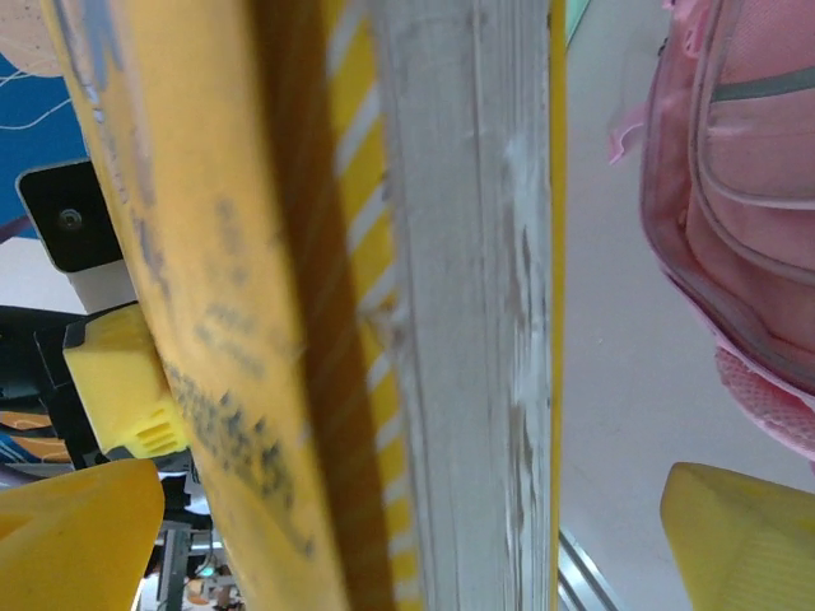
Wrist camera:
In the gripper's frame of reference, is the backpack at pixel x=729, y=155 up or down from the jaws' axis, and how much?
up by 2.9 cm
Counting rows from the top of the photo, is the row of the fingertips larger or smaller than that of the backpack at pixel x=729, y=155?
larger
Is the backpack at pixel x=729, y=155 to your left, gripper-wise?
no
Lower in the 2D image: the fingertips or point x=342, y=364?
the fingertips
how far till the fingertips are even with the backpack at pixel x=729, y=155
18.5 cm
